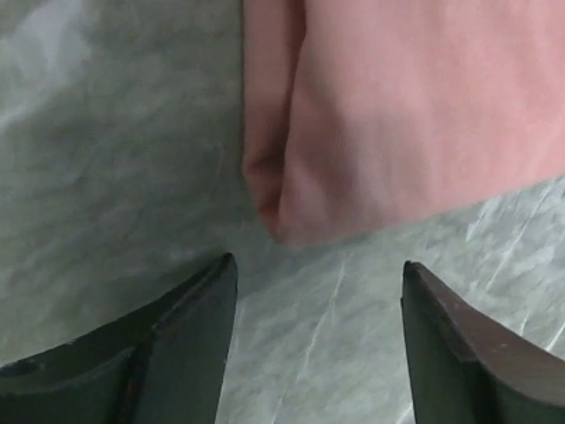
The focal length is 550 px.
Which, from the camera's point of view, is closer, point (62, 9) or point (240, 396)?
point (62, 9)

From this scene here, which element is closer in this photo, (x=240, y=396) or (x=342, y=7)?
(x=342, y=7)

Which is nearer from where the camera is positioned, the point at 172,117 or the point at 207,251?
the point at 172,117

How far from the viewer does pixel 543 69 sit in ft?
0.482

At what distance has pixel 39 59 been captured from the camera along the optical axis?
0.368 ft

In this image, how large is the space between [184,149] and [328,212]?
0.127 feet

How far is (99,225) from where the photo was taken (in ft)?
0.436

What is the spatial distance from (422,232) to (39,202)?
4.63 inches

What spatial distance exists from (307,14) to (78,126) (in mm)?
55

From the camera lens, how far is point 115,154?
0.127 meters

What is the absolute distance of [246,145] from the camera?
0.139 meters

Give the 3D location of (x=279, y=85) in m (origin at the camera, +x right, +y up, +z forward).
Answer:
(0.000, 0.030, 0.132)

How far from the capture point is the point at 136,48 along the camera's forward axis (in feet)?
0.389

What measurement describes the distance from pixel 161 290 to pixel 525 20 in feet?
0.395

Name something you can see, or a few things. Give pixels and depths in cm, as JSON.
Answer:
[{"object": "pink t-shirt", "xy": [480, 50], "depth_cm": 13.6}]

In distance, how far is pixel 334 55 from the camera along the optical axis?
12.2 centimetres

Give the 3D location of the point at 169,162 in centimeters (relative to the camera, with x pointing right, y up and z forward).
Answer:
(-2.7, 1.2, 13.4)

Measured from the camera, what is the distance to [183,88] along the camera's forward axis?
0.127 metres
